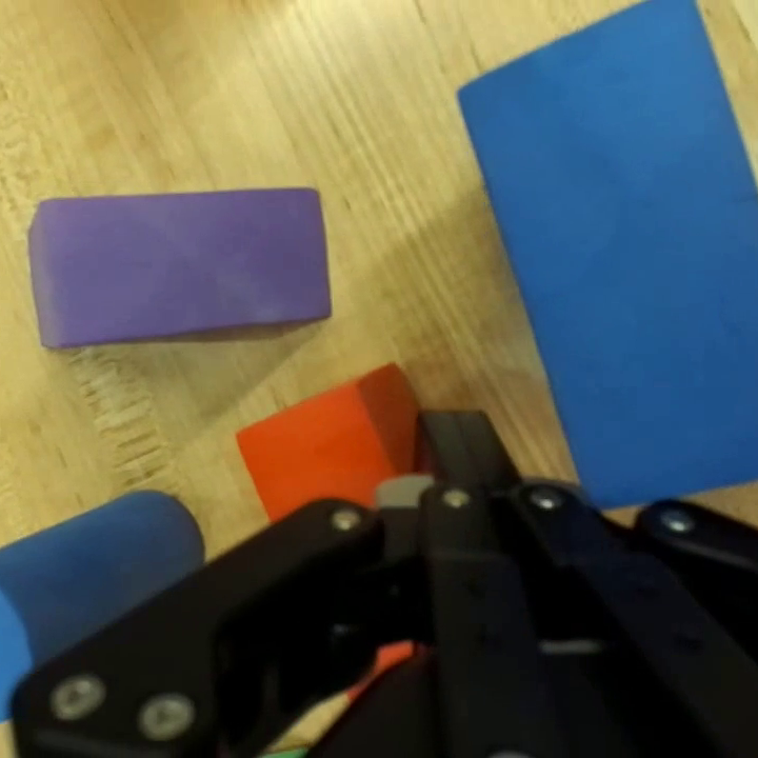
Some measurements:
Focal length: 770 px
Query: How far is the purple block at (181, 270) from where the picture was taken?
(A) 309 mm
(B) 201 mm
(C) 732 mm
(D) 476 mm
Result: B
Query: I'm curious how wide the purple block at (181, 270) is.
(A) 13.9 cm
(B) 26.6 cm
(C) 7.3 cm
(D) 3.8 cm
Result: D
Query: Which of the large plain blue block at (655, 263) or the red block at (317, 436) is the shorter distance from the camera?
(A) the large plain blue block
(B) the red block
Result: A
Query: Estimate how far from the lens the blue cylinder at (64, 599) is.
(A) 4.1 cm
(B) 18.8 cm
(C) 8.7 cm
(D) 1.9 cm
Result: B
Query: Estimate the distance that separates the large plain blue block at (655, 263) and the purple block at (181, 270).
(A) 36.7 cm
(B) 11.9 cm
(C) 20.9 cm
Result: B
